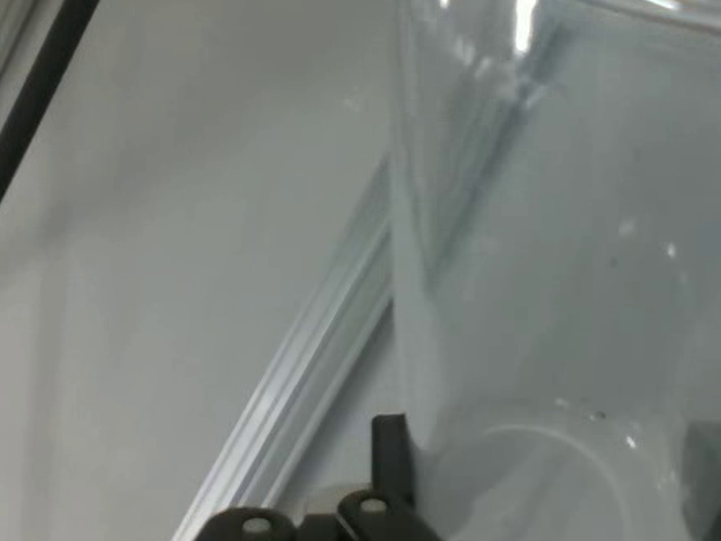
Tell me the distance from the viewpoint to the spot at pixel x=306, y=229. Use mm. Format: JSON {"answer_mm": 1147}
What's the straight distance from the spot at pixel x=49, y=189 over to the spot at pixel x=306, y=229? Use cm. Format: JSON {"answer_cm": 45.8}
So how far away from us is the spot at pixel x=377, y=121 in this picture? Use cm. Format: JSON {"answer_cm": 113.0}
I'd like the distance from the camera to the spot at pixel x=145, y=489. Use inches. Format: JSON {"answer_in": 46.9}
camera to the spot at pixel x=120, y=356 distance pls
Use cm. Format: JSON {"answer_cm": 125.8}
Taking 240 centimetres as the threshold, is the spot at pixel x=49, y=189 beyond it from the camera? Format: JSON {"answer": false}
